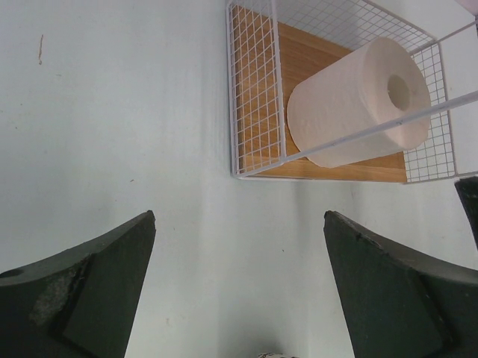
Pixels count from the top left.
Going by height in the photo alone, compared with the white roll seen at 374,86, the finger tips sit lower.
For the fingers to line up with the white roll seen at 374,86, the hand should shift 119 millimeters to the right.
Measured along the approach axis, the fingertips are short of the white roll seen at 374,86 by 144 millimeters.
